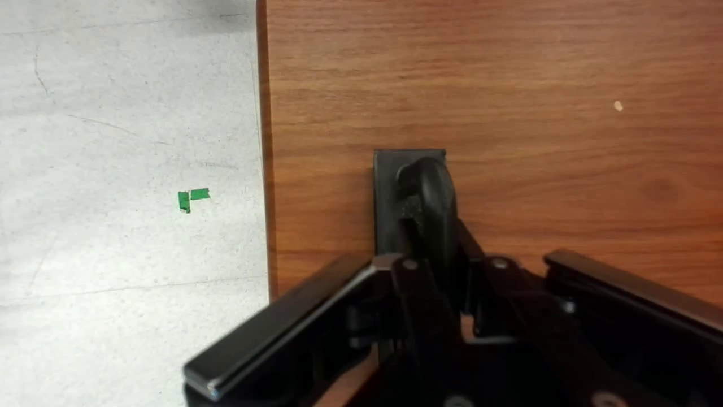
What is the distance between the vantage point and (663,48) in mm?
222

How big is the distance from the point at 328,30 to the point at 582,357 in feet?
0.62

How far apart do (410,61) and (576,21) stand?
0.09 metres

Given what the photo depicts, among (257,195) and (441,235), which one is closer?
(441,235)

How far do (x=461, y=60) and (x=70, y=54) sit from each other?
101.2cm

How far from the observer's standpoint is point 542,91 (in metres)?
0.22

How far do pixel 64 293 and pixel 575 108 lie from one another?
3.619 feet

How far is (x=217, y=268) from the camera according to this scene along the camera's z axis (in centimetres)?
95.6

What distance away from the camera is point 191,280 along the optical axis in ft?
3.13

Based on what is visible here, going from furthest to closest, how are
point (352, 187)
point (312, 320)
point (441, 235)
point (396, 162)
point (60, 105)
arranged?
1. point (60, 105)
2. point (352, 187)
3. point (396, 162)
4. point (441, 235)
5. point (312, 320)

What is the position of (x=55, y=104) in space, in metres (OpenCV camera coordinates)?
(-0.675, -0.220, 0.918)

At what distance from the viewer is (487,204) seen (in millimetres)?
224

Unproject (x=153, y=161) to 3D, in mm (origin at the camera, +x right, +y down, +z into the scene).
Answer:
(-468, -95, 935)

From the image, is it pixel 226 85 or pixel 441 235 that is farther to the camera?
pixel 226 85

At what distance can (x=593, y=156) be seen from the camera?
0.23 m

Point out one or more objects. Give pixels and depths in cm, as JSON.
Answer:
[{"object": "table", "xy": [508, 107], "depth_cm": 22.1}]

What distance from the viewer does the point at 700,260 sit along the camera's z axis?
23.1 centimetres

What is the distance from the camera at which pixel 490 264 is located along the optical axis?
12.9 centimetres
